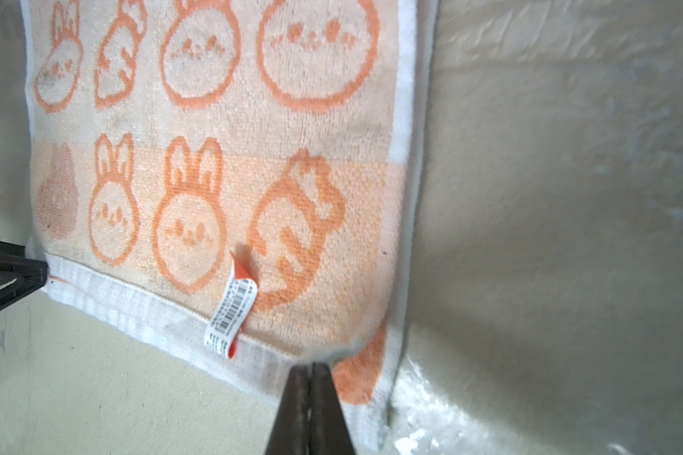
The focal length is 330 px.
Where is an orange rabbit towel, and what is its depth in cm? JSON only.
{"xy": [227, 58], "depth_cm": 14.1}
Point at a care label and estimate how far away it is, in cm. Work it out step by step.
Pixel: (240, 292)
Edge pixels: (216, 353), (246, 270)
Size in the image = √((246 - 216)² + (353 - 270)²) = 88 px
Real size ≈ 4.0 cm
Depth = focal length · real size / size in the image = 330 · 4.0 / 88 = 15.0 cm
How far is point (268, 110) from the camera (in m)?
0.13
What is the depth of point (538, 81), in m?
0.10
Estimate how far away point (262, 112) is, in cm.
13.4
